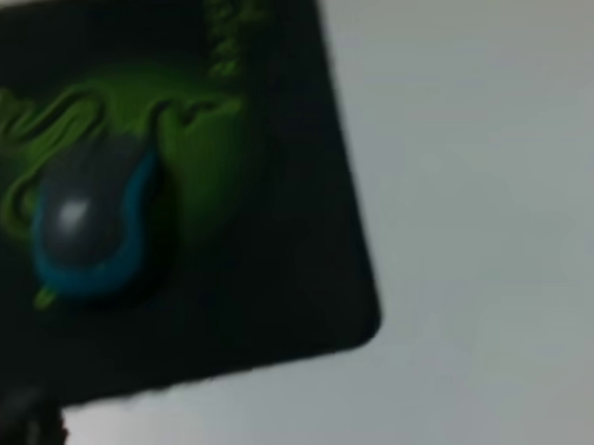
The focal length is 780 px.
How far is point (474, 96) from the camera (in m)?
0.429
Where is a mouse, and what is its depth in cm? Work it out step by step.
Position in the image: (89, 234)
Edge pixels: (37, 206), (146, 223)
Size in pixels = sqrt((146 - 37)**2 + (223 - 206)**2) = 110 px
Physical size ~ 5.3 cm
Distance = focal length * physical size / size in pixels = 780 * 5.3 / 110 = 37.6 cm
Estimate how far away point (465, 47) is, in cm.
44.6
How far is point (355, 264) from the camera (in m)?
0.387
